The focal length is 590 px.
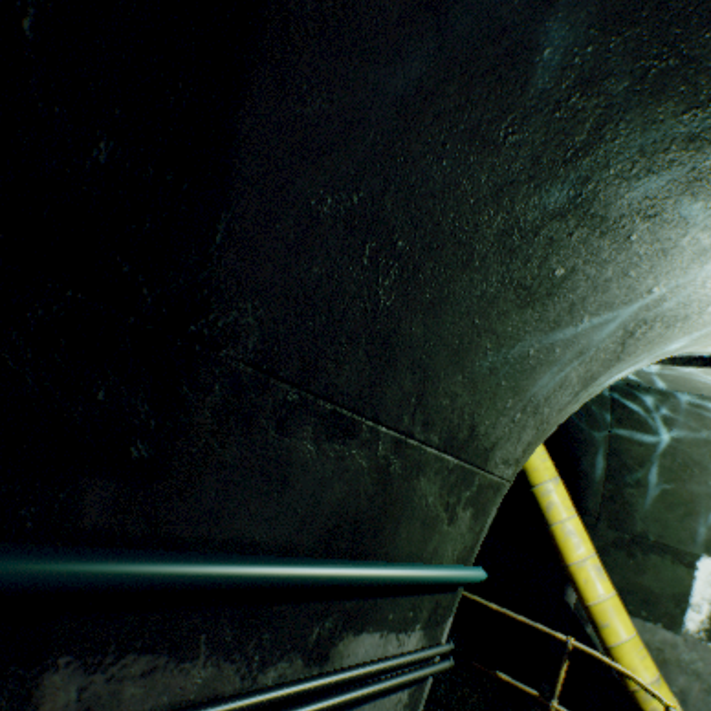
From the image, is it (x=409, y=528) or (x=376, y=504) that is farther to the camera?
(x=409, y=528)

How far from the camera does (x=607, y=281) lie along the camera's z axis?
8.67ft

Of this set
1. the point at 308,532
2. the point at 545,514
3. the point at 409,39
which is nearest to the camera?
the point at 409,39

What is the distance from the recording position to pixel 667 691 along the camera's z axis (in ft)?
19.1

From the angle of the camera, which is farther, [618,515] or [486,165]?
[618,515]

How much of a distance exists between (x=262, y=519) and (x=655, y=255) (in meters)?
2.04

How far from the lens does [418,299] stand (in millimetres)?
2089

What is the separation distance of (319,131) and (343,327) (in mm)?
635

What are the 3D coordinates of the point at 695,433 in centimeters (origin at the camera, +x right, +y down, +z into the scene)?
(384, 88, 626)

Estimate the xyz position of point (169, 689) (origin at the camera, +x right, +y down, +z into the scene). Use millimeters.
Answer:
(-587, 1067, 1821)

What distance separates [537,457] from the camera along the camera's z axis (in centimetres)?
686

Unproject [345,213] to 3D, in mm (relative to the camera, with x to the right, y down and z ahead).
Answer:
(-21, -387, 1684)

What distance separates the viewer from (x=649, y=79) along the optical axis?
69.7 inches

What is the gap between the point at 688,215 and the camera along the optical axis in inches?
94.2

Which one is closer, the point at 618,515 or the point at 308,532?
the point at 308,532

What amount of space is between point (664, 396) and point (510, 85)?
18.2 ft

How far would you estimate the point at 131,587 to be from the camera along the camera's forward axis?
1.48 meters

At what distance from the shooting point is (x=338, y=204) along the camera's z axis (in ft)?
5.42

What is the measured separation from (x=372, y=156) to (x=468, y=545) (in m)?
2.56

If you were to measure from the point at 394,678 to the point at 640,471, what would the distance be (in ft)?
17.5

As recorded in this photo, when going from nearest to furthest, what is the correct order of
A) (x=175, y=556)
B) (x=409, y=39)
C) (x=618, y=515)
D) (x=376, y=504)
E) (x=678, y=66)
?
(x=409, y=39) → (x=175, y=556) → (x=678, y=66) → (x=376, y=504) → (x=618, y=515)

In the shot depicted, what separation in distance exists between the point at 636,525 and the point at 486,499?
15.7 feet

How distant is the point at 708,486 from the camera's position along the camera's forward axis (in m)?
6.42
